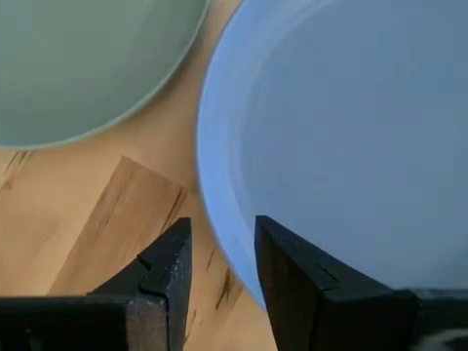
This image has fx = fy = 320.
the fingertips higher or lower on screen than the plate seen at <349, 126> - lower
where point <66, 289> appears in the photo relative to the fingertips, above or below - below
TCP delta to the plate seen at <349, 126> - 2.8 in right, 0.9 in up, 2.6 in forward
